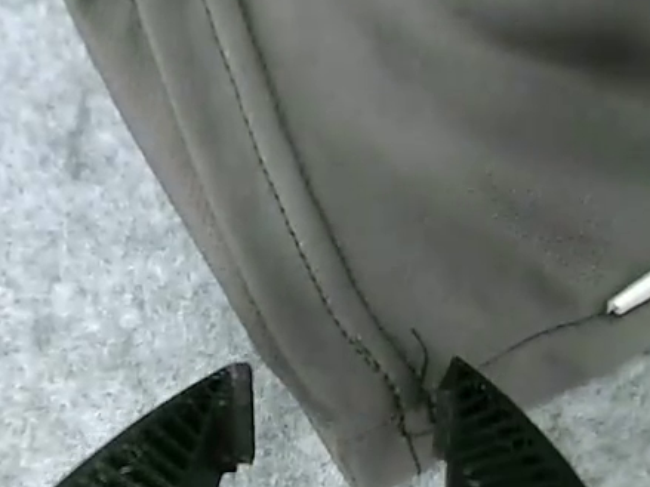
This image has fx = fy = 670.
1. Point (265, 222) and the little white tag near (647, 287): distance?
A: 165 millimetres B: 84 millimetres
B
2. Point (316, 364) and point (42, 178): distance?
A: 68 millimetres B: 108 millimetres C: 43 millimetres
A
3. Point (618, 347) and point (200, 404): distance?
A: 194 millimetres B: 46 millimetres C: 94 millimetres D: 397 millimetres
C
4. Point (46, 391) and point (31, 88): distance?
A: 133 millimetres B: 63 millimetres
B
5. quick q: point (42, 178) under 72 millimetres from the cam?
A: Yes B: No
B
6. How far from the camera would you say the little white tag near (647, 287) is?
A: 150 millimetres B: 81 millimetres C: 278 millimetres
A
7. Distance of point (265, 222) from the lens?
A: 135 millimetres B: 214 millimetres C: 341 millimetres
A
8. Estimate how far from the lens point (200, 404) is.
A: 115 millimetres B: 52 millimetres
A
